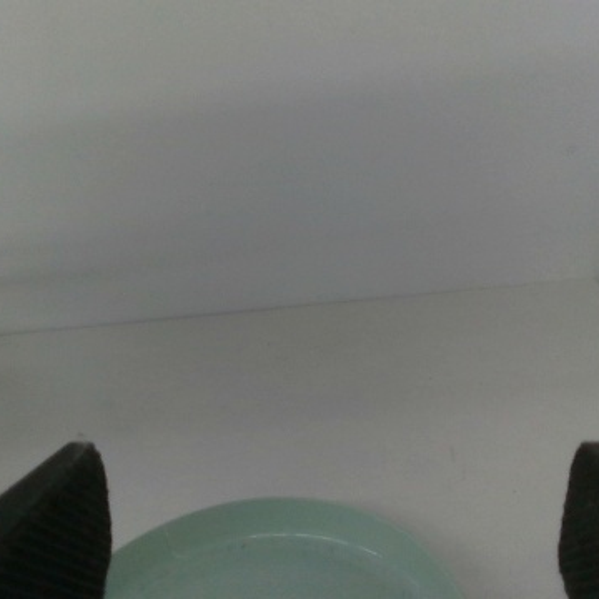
[request] How far does the green bowl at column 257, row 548 sit from the gripper fingertips?
A) 4.0 centimeters
B) 28.1 centimeters
C) 7.6 centimeters
D) 14.6 centimeters
[reply] B
